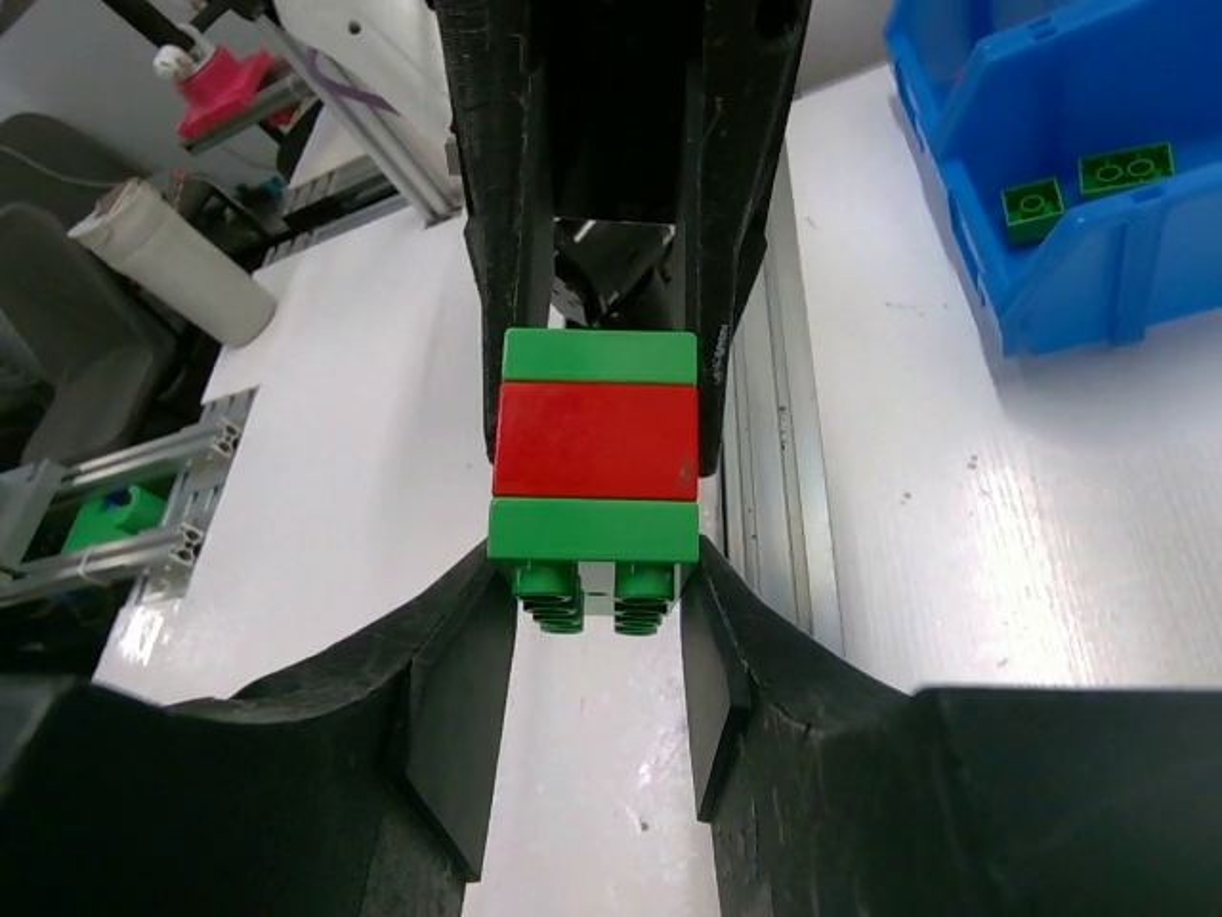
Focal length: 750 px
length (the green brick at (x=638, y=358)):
31 millimeters
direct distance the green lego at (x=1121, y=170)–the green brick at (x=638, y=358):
484 millimeters
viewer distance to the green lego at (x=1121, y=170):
460 millimeters
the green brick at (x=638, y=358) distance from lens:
120 millimeters
